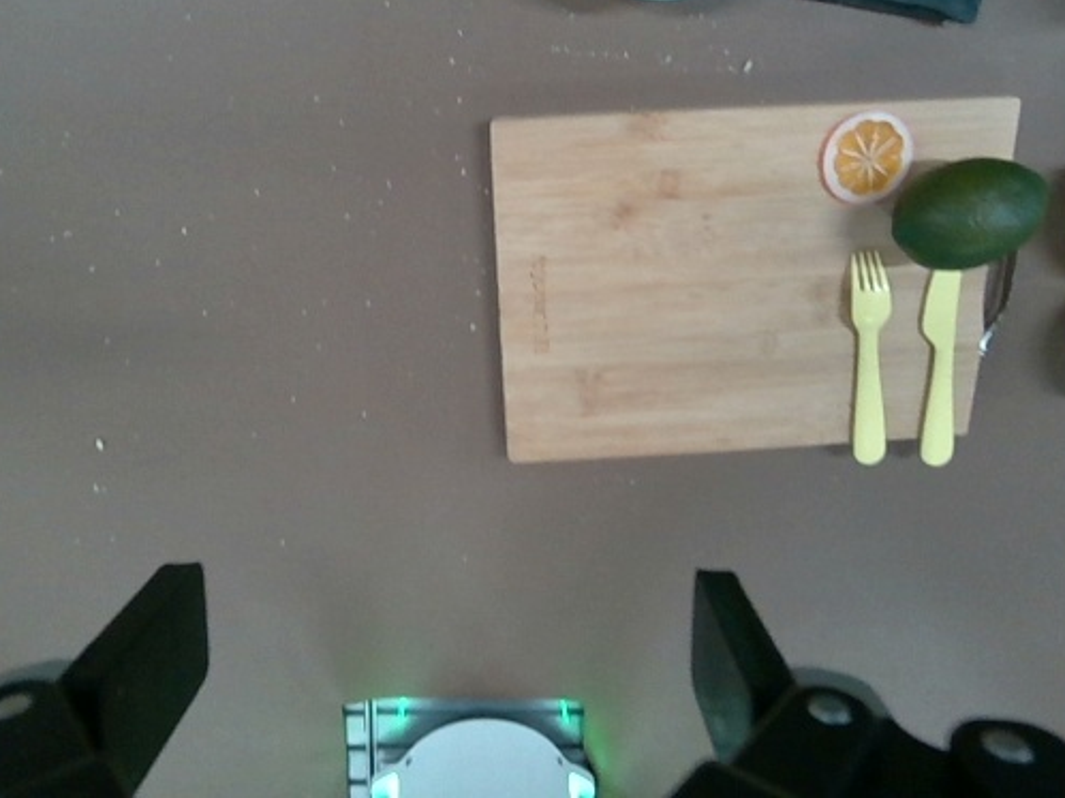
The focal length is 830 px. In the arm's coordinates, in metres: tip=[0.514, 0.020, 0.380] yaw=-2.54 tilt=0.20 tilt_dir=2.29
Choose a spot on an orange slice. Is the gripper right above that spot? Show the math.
Orange slice: at (865, 155)
Spot straight below the gripper: (472, 196)
Gap right in the picture: about 0.241 m
Gap up in the picture: about 0.025 m
Picture right, in the arm's axes = (cos(yaw), sin(yaw)) = (cos(-2.54), sin(-2.54)) = (-0.824, -0.566)
Picture up, in the arm's axes = (-sin(yaw), cos(yaw)) = (0.566, -0.824)
Move = gap right * picture right + gap up * picture up = 0.241 * (-0.824, -0.566) + 0.025 * (0.566, -0.824) = (-0.184, -0.157) m
Target = tip + move = (0.514, 0.020) + (-0.184, -0.157) = (0.330, -0.137) m
Length of the move = sqrt((-0.184)^2 + (-0.157)^2) = 0.242 m
Lined up (within 0.02 m)? 0.242 >= 0.02, so no
